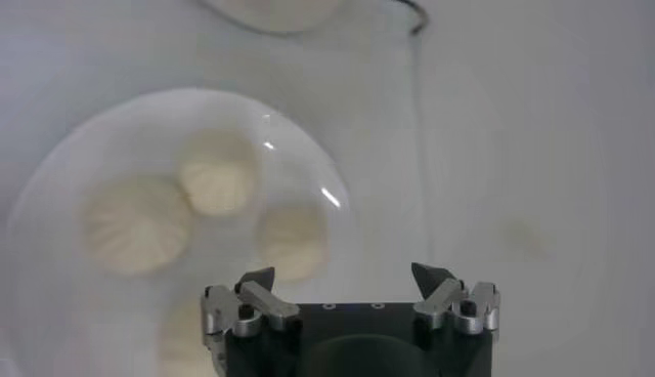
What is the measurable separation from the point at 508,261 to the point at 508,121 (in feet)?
0.60

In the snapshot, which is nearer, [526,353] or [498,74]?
[526,353]

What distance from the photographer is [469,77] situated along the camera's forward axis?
0.49m

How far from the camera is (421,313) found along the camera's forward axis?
0.15 meters

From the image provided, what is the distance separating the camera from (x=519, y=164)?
1.395 feet

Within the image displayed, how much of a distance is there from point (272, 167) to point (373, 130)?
179mm

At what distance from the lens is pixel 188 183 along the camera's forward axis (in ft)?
1.03

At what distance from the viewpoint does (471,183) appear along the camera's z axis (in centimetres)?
47.5

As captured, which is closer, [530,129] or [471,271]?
[530,129]

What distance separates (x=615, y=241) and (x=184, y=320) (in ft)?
1.40

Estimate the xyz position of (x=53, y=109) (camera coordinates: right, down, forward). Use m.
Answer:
(-0.222, -0.069, 0.268)

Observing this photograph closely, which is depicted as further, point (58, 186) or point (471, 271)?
point (471, 271)

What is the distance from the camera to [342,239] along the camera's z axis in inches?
15.65

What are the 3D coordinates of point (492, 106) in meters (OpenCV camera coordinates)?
(0.224, -0.122, 0.461)

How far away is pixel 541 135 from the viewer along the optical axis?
0.41 m

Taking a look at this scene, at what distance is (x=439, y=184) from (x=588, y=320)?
9.64 inches

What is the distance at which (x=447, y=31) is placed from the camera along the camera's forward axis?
0.54 meters
